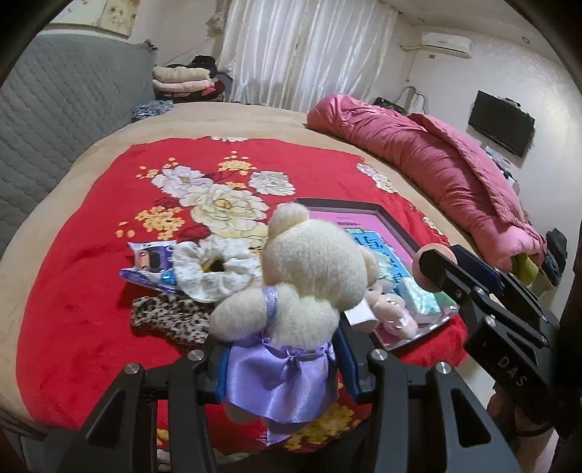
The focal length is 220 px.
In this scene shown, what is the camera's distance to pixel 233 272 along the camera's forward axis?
0.774ft

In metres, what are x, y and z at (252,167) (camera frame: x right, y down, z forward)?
(-0.095, -0.227, 0.550)

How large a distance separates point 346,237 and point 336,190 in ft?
1.656

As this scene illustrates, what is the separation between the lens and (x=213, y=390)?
6.3 centimetres

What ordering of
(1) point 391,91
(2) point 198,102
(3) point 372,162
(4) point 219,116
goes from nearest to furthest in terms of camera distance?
(3) point 372,162 → (4) point 219,116 → (2) point 198,102 → (1) point 391,91

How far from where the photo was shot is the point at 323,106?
1.023 m

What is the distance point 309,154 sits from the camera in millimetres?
703

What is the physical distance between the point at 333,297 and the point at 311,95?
311.4 centimetres

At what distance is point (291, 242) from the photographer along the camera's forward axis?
0.289ft

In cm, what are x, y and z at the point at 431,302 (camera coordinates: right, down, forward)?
(21.3, 7.3, 27.9)

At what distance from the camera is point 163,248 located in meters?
0.268

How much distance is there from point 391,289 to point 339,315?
0.789 ft

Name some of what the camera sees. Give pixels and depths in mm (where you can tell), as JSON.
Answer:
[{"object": "cream teddy bear", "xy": [309, 277], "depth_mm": 87}, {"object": "leopard scrunchie", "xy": [171, 317], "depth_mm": 204}, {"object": "red floral blanket", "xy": [91, 291]}, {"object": "white scrunchie", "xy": [211, 266], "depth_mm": 264}, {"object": "blue-purple packet", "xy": [146, 269], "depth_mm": 231}]

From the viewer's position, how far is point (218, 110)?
1.151 meters

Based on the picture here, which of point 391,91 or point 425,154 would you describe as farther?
point 391,91

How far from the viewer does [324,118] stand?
1.041 m

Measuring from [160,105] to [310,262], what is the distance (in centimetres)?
159.1

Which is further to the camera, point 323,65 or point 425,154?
point 323,65
